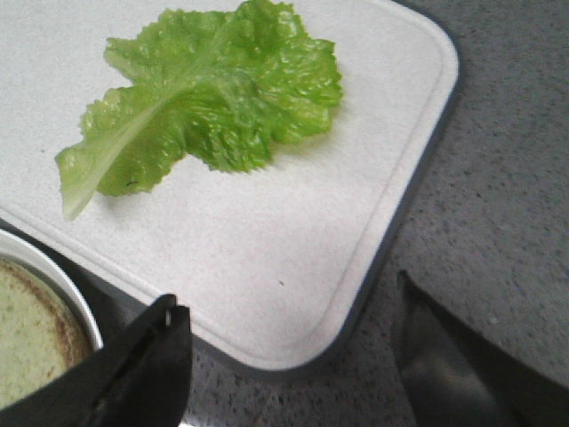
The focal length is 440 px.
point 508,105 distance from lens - 27.5 cm.
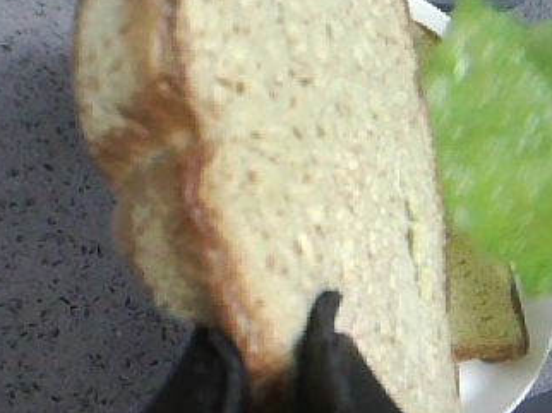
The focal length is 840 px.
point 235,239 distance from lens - 11.0 cm.
